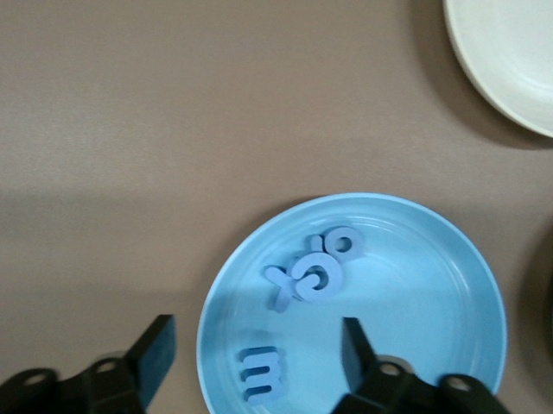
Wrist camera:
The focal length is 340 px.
* **side shift to align with the blue plate at (421, 292):** 0.11 m right
* **TCP to the blue plate at (421, 292) along tool axis:** 0.06 m
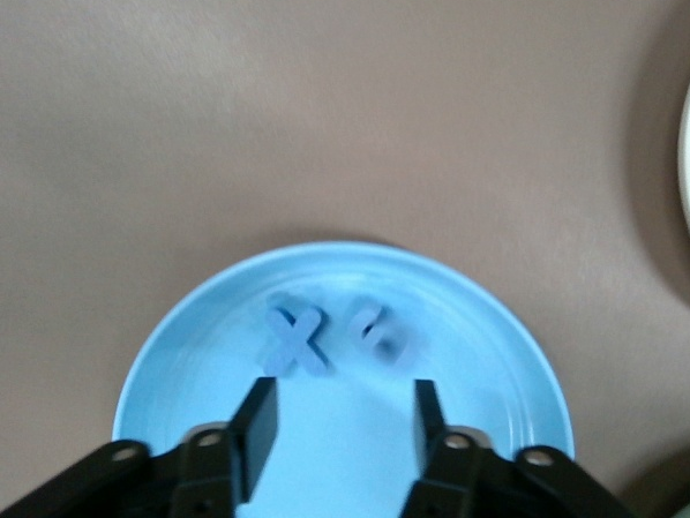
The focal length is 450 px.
* **TCP to the blue plate at (342, 460) along tool axis:** 0.04 m
